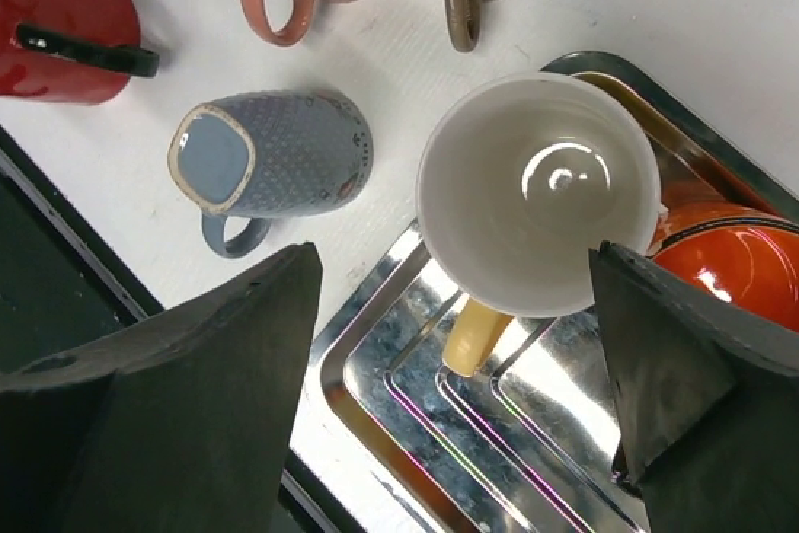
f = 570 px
estimated width of the blue mug at <265, 155> ... 6.4 cm.
the blue mug at <265, 155> distance to camera ... 23.8 cm.
